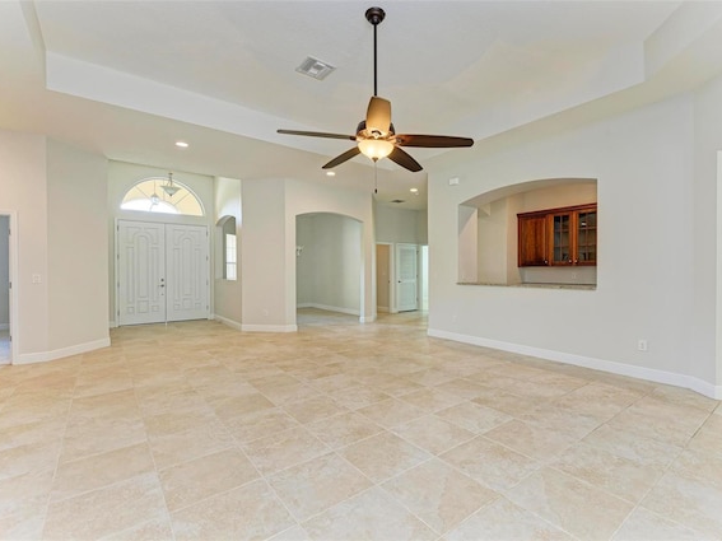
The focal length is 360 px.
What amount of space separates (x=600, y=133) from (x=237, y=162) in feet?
17.0

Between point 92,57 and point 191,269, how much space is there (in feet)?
18.4

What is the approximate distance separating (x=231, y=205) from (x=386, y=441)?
6.62 meters

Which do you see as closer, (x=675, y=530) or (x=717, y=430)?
(x=675, y=530)

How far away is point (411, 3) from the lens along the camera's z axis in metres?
2.70

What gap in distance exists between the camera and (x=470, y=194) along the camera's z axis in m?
5.67

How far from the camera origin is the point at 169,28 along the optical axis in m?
3.09

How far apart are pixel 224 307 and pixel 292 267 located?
2231 millimetres

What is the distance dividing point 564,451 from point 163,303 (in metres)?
8.36

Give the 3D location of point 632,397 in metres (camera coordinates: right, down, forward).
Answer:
(2.55, 1.20, 3.23)

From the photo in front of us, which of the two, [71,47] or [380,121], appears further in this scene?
[71,47]

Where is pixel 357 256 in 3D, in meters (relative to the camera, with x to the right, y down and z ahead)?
(-0.08, -0.37, 9.41)

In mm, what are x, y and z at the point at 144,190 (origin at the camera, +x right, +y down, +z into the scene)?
(-4741, -1767, 8097)

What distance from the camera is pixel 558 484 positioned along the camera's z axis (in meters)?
1.99

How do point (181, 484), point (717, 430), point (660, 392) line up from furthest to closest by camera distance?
1. point (660, 392)
2. point (717, 430)
3. point (181, 484)

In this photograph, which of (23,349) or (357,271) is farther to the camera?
(357,271)

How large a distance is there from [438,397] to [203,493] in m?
2.10

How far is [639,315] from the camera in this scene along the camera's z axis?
149 inches

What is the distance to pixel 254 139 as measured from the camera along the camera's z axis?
477 centimetres

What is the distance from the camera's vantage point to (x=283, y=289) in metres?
7.10

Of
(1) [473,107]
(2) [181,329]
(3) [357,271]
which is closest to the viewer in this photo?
(1) [473,107]

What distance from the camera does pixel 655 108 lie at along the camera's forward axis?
11.8ft

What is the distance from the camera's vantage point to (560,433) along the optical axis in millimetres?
2579
